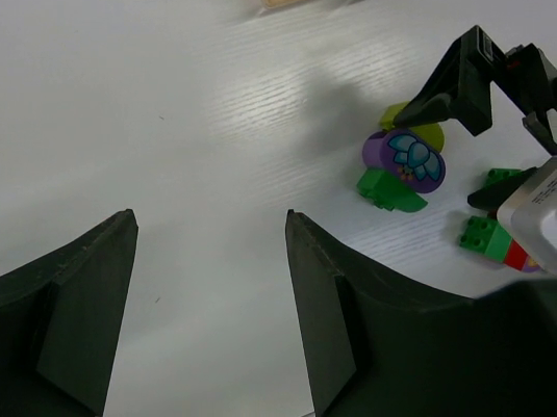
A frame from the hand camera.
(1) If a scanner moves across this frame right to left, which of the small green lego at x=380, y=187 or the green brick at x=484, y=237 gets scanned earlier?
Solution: The green brick.
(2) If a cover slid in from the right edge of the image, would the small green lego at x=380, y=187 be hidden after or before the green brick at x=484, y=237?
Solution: After.
